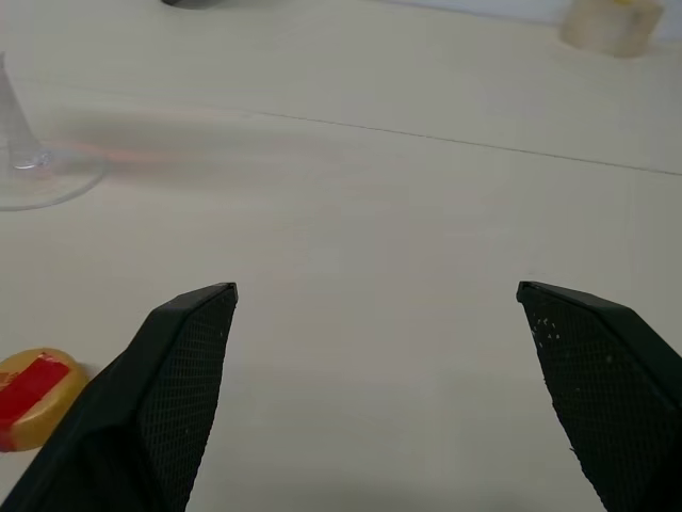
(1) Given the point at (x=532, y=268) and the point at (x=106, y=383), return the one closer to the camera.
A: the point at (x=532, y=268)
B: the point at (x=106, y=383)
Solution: B
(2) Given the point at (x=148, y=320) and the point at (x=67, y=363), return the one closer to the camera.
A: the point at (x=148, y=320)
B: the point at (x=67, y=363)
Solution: A
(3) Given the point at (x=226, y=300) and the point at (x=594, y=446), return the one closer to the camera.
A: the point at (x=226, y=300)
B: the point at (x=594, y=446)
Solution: B
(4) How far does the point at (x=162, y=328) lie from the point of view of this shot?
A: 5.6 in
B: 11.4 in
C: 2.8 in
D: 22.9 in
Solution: C
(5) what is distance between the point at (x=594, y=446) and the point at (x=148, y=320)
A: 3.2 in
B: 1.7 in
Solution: A
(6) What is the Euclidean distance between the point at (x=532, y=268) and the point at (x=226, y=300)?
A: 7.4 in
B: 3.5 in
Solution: A
